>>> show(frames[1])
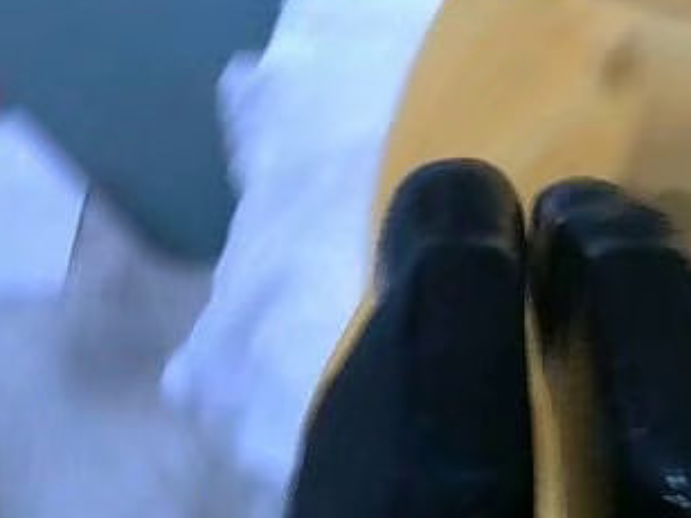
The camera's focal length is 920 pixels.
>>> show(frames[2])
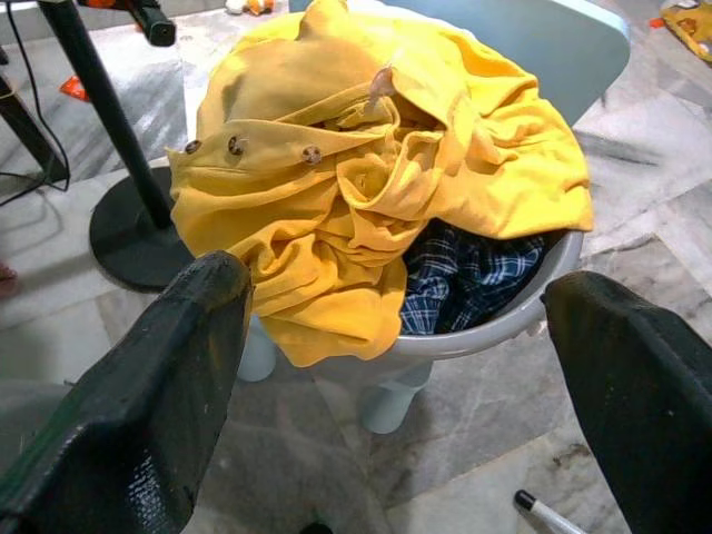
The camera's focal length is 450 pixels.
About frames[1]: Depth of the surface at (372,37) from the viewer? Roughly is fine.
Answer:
30 cm.
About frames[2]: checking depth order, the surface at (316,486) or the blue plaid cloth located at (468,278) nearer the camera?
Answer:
The blue plaid cloth located at (468,278).
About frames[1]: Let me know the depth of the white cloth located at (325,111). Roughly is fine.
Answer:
30 cm.
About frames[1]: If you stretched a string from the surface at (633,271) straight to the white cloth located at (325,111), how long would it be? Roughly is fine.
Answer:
23 cm.
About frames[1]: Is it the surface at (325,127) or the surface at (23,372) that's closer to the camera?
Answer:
The surface at (325,127).
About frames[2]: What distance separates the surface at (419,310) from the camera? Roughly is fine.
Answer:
34 cm.
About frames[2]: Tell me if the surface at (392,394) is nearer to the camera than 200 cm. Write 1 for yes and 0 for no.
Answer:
1
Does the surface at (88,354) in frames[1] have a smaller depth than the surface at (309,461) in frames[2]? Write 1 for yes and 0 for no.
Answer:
0
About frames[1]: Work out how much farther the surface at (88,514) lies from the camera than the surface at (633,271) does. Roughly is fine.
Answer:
85 cm.
